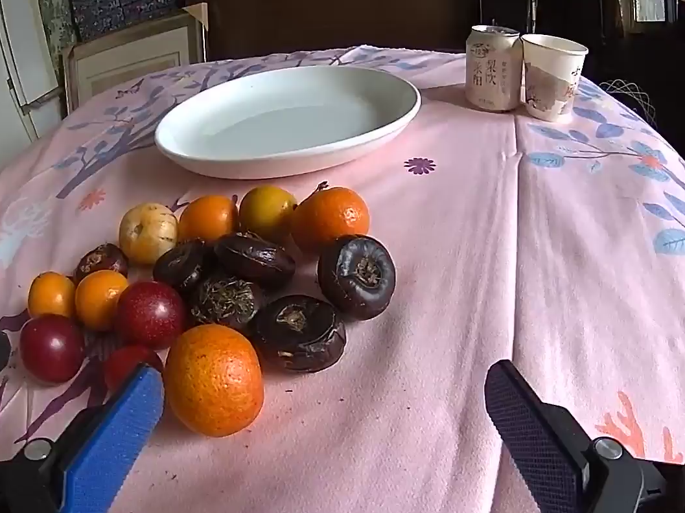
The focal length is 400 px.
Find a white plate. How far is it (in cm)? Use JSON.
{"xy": [282, 122], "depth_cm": 39.9}
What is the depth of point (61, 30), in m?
1.186
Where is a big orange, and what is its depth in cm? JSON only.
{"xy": [213, 374], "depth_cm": 13.9}
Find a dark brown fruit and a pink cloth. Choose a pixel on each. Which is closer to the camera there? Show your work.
Dark brown fruit: at (299, 333), depth ≈ 17.7 cm
Pink cloth: at (372, 508), depth ≈ 12.7 cm
Depths: 12.7 < 17.7
Answer: pink cloth
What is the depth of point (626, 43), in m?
0.830
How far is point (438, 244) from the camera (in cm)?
24.0
